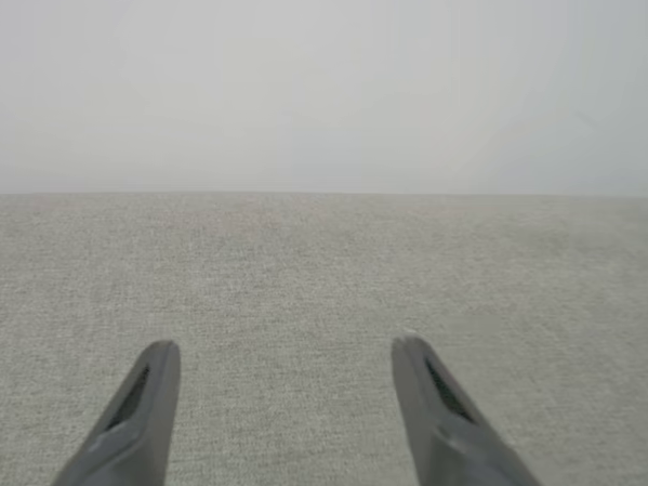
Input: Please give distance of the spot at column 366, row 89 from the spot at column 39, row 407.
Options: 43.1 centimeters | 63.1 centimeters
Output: 43.1 centimeters
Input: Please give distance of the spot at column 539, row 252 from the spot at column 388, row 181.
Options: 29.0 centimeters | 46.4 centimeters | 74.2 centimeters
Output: 29.0 centimeters
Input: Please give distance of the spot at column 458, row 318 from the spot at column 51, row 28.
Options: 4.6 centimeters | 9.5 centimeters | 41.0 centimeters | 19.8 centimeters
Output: 41.0 centimeters
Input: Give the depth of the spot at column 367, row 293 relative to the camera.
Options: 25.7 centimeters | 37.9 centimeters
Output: 25.7 centimeters
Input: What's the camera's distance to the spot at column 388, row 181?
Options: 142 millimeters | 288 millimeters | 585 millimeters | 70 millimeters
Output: 585 millimeters
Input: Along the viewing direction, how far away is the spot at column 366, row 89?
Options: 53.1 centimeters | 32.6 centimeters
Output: 53.1 centimeters
